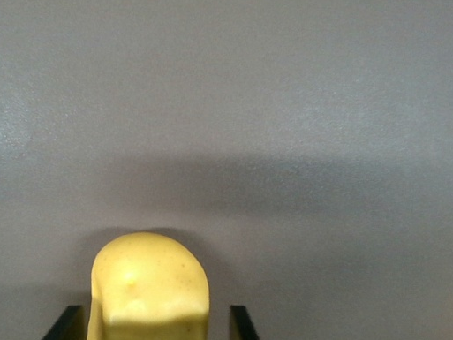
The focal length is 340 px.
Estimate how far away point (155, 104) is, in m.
0.17
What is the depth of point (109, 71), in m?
0.16
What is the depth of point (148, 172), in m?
0.17
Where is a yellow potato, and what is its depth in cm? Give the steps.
Pixel: (147, 330)
Opposite edges: (89, 320), (206, 330)
Size in the image = sqrt((206 - 89)^2 + (330 - 320)^2) = 117 px
Actual size ≈ 5.1 cm
Distance from the camera = focal length * actual size / size in the image = 340 * 5.1 / 117 = 14.8 cm
